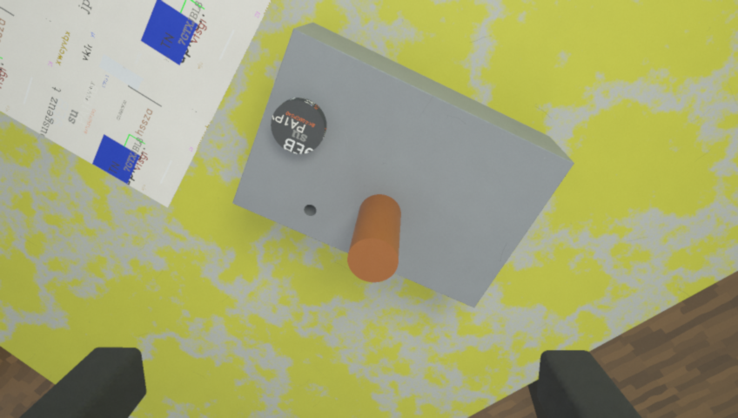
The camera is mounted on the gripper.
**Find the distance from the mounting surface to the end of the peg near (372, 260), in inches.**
2.1 in

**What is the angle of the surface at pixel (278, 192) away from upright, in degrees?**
90°

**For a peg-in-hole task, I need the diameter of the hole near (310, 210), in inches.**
0.3 in

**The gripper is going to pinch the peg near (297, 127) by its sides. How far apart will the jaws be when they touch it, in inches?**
1.1 in

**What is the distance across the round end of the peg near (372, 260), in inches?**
1.0 in

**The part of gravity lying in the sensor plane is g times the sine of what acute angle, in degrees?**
25°

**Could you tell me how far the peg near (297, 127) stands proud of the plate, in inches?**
0.3 in

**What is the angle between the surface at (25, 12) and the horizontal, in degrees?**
0°

